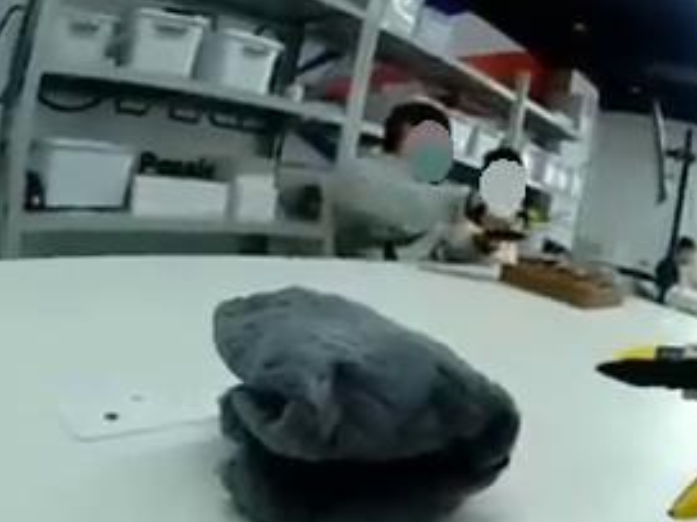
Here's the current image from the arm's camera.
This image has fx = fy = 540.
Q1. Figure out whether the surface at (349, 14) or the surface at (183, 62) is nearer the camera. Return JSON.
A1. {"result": "surface at (183, 62)"}

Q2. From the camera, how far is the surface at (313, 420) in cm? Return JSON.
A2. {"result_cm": 21.5}

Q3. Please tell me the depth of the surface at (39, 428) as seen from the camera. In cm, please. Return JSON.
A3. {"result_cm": 29.0}

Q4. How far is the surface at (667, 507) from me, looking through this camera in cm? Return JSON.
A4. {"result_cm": 30.3}

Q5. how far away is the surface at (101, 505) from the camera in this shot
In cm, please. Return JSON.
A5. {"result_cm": 22.9}

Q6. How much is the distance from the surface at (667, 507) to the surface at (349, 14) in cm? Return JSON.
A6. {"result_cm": 262.8}

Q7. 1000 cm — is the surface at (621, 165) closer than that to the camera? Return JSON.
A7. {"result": true}

